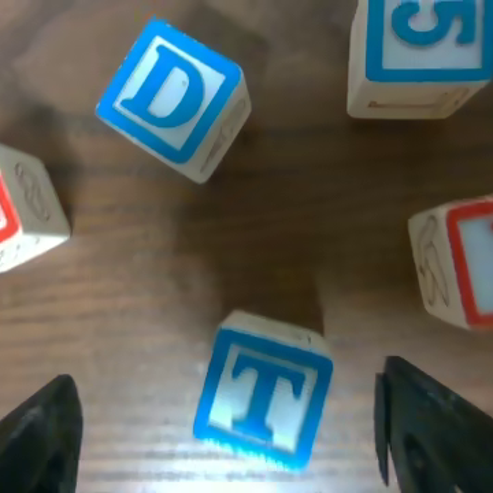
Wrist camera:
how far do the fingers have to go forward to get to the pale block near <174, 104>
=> Approx. 1.9 inches
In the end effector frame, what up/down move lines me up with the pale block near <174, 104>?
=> Up: 2.2 inches
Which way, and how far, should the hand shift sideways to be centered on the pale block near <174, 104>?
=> Left: 0.5 inches
